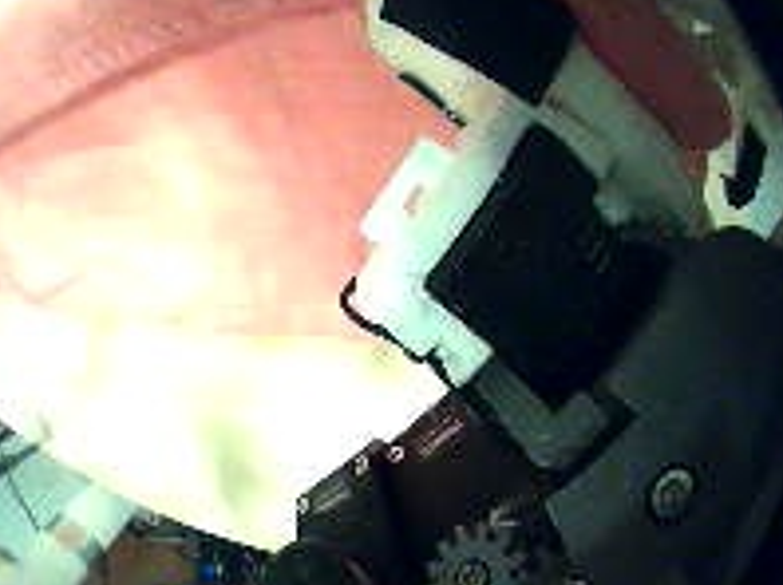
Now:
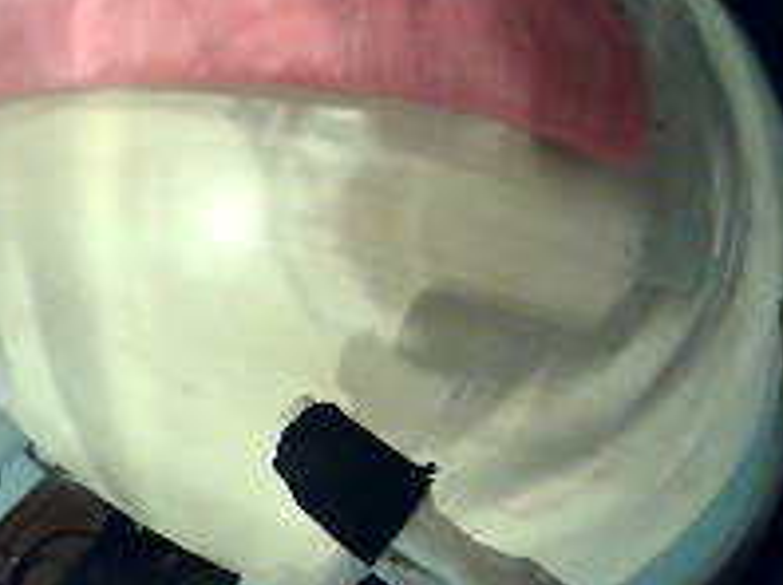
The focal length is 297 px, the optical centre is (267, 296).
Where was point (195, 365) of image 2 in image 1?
[382, 419]
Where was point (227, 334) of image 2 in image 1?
[405, 400]
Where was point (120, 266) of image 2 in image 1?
[339, 376]
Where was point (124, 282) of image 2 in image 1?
[340, 383]
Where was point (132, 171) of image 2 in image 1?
[357, 330]
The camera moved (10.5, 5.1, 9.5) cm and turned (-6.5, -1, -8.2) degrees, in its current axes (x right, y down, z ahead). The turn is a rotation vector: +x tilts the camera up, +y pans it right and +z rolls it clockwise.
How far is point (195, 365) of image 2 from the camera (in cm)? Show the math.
In image 1: (382, 419)
Lens distortion: too large to triangulate
Depth ≈ 11.5 cm
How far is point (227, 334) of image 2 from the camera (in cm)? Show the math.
In image 1: (405, 400)
Lens distortion: too large to triangulate
Depth ≈ 10.3 cm
